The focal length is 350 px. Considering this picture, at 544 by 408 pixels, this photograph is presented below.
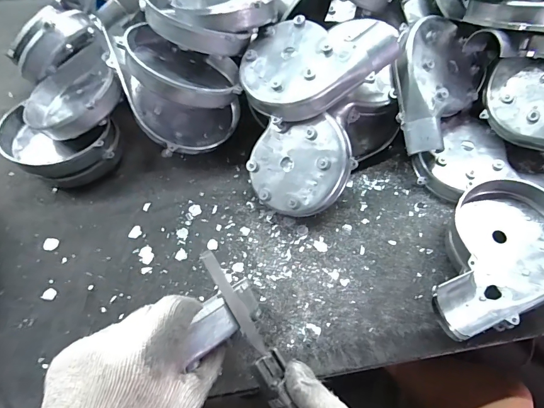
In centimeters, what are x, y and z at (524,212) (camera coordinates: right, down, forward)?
(32.8, 1.1, 42.0)

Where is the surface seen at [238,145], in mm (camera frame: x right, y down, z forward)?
(-45, -86, 556)

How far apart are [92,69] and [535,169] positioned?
0.689 m

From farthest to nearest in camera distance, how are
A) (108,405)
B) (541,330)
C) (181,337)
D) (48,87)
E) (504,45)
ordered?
1. (48,87)
2. (504,45)
3. (541,330)
4. (181,337)
5. (108,405)

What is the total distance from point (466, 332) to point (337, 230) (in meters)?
0.209

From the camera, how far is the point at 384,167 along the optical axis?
0.531 metres

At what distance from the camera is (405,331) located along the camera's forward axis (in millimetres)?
413

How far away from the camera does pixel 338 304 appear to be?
43.9 centimetres

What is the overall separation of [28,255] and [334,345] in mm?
416

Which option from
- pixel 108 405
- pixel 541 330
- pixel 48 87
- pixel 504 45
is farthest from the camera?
pixel 48 87

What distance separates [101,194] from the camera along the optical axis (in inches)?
21.49

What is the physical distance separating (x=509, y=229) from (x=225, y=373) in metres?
0.391

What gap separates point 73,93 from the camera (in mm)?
586

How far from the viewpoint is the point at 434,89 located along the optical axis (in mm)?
466

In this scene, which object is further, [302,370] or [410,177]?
[410,177]

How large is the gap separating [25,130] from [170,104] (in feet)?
0.676

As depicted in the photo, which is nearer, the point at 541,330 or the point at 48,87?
the point at 541,330

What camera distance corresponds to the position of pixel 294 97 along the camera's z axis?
441 mm

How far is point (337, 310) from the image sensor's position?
1.428 ft

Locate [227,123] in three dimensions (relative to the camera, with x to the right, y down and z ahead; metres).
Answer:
(-0.063, -0.122, 0.571)

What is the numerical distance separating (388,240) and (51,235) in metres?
0.459

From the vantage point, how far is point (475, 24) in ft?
1.597

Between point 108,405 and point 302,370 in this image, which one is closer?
point 108,405
